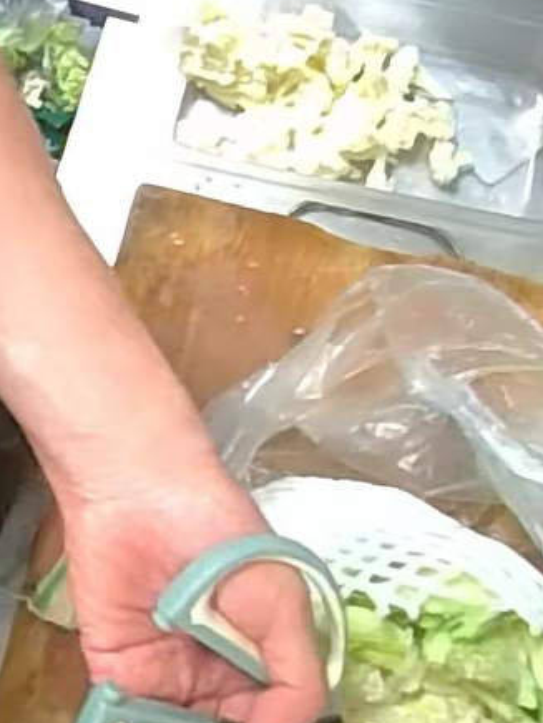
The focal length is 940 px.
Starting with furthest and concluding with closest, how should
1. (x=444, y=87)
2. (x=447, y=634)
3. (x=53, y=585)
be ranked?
(x=444, y=87)
(x=53, y=585)
(x=447, y=634)

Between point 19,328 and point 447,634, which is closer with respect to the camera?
point 19,328

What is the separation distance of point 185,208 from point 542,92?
0.922ft

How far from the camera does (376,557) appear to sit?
45.6 cm

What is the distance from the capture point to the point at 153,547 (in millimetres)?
346

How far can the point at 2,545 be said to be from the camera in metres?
0.626

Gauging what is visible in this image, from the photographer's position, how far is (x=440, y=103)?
26.38 inches

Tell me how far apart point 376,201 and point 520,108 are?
6.72 inches

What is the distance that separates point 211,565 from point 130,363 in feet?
0.245

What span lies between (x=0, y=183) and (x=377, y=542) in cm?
25.3

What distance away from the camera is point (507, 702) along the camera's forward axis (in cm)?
45.4

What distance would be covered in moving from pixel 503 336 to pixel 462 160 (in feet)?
0.758

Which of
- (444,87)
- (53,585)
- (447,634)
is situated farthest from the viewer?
(444,87)

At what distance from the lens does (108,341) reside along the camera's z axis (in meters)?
0.339

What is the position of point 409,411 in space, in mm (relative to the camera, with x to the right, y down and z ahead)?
(81, 27, 581)

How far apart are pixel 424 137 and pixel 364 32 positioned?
0.092 m

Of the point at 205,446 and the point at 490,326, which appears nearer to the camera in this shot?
the point at 205,446

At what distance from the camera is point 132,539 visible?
1.132 feet

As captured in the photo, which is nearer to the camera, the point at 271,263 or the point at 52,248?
the point at 52,248

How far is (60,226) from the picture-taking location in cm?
32.6

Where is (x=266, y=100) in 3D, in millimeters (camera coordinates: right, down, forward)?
(-3, -188, 662)

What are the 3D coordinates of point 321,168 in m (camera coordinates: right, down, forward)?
(0.036, -0.137, 0.661)

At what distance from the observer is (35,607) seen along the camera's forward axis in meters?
0.603
